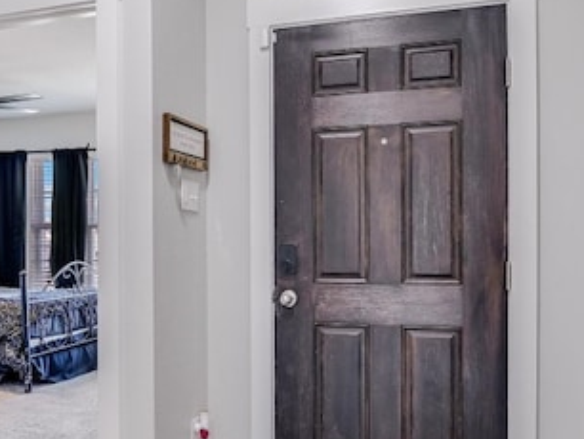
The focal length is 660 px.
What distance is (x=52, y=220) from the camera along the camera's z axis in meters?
7.89

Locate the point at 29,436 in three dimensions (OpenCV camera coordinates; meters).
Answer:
(-1.56, 1.29, 3.76)

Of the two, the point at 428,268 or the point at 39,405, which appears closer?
the point at 428,268

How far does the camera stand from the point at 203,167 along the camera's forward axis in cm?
273

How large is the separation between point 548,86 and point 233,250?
1.36m

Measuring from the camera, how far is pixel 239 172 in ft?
9.21

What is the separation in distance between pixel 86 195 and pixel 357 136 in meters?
5.84

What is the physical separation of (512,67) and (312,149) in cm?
79

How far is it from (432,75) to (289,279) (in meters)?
0.97

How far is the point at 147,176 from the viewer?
7.70ft

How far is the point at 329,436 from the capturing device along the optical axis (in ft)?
8.70

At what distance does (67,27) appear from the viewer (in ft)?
15.2

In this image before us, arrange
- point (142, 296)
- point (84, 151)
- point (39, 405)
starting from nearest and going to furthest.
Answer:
point (142, 296) < point (39, 405) < point (84, 151)

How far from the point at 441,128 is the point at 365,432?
1.21 metres

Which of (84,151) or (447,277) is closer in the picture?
(447,277)

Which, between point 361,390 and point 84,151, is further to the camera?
point 84,151

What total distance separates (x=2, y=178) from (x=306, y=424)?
6.66 meters

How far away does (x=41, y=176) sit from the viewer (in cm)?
807

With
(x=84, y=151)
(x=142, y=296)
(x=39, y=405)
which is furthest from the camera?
(x=84, y=151)

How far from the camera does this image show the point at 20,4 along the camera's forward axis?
2505 millimetres

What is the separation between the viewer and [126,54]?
239cm

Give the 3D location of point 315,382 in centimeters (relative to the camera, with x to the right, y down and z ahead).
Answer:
(9, 66, 268)

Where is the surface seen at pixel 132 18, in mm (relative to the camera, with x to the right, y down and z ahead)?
(-580, -724, 2383)
